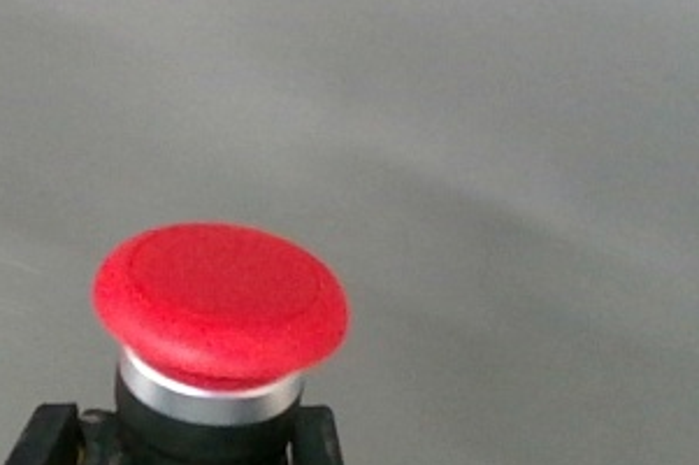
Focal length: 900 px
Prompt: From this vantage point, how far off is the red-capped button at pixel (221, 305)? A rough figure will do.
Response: 0.14 meters

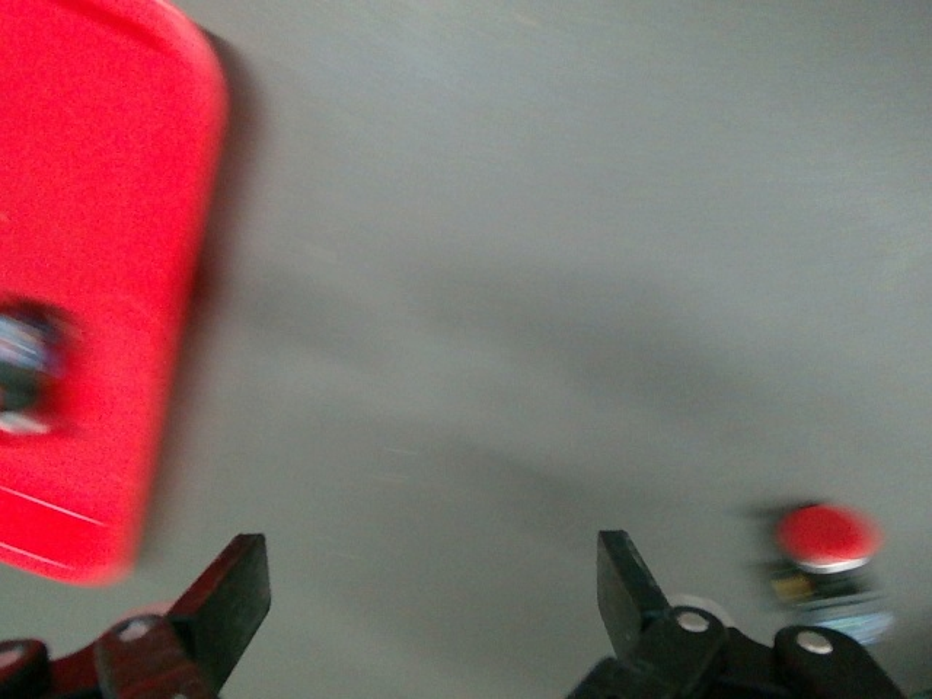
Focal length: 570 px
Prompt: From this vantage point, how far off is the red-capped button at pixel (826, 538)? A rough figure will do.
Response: 0.29 meters

